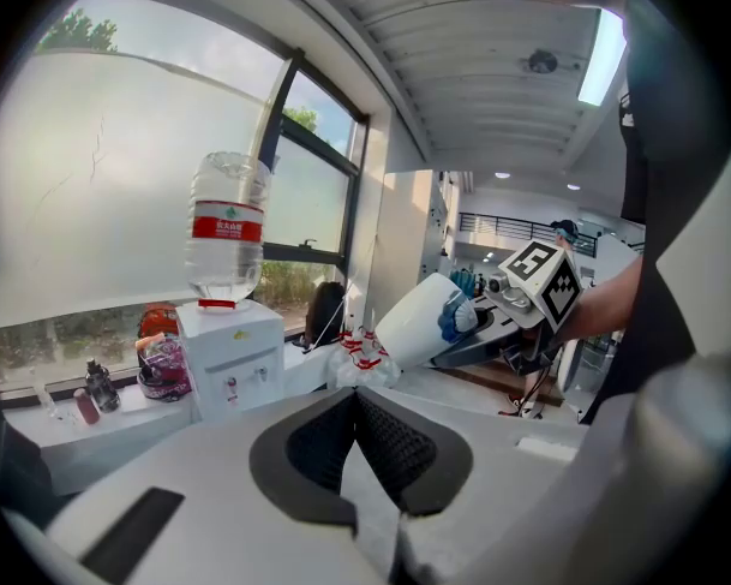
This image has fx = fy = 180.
Where along the depth axis is the spot at pixel (370, 133), counting from the camera? Answer: 149.3 cm
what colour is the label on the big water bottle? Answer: mostly red
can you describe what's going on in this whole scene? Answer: it's a fisheye view from a gripper in a bright indoor space with big windows along the left. a water dispenser with a large bottle on top stands by the windowsill, next to some bags and small bottles. on the right, someone's arm is by another device with a black and white marker cube on it, and another person is in the background.
Is the spot at pixel (271, 340) further back in the scene than the dispenser at (228, 360)? Answer: Yep
Does the camera see the spot at pixel (238, 338) from a shorter distance than the spot at pixel (371, 246)? Answer: Yep
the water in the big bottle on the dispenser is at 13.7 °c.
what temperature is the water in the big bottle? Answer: 13.7 °c
From the viewpoint of this shot, is the spot at pixel (503, 336) under 40 cm away? Answer: Yep
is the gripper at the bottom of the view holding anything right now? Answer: no, nothing
